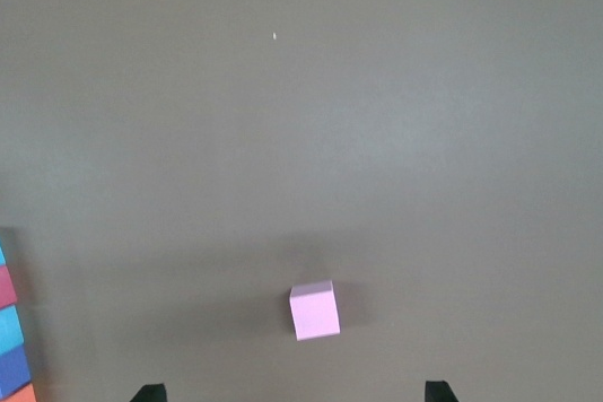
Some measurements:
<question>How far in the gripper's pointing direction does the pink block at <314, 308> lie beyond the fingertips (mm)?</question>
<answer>approximately 421 mm</answer>
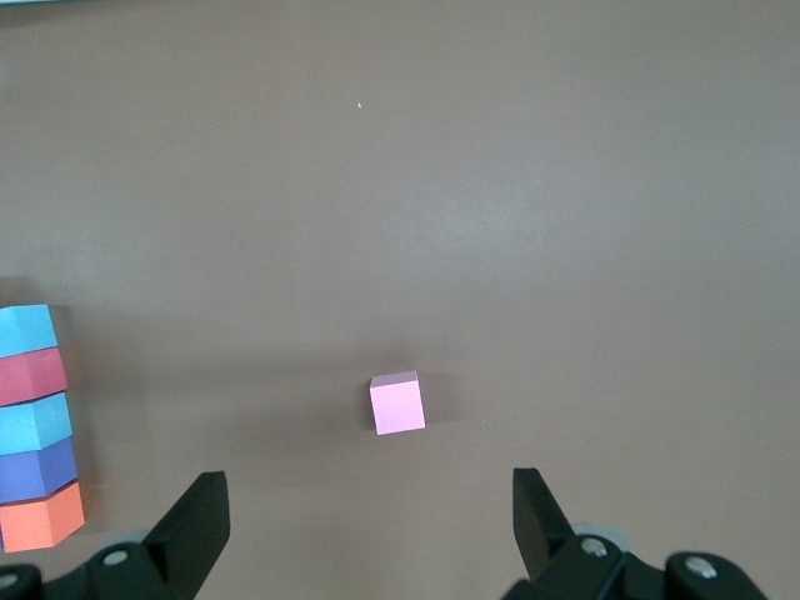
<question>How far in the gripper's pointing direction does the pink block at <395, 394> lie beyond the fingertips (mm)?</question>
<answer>approximately 419 mm</answer>
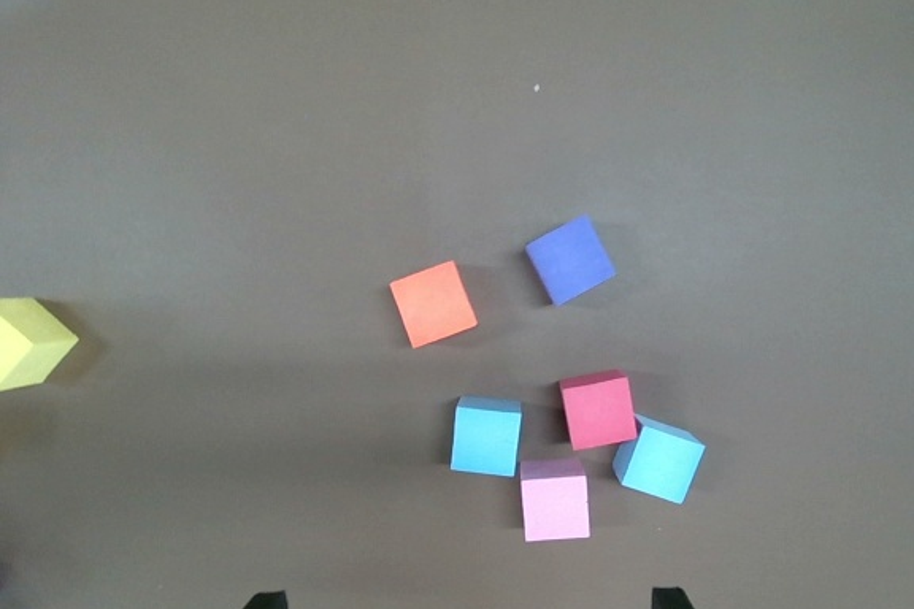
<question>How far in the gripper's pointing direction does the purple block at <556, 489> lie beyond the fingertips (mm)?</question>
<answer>approximately 395 mm</answer>
